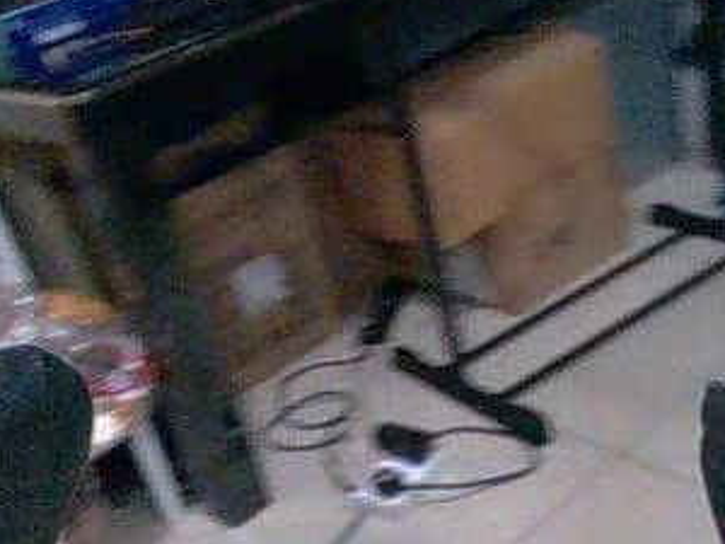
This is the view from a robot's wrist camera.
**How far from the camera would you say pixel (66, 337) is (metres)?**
1.22 m

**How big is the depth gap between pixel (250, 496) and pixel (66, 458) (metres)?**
1.32 m

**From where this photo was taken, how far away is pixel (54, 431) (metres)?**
0.09 m

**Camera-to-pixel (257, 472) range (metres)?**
1.41 m

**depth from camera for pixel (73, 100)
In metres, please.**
1.14 m

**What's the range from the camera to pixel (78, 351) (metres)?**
1.23 m

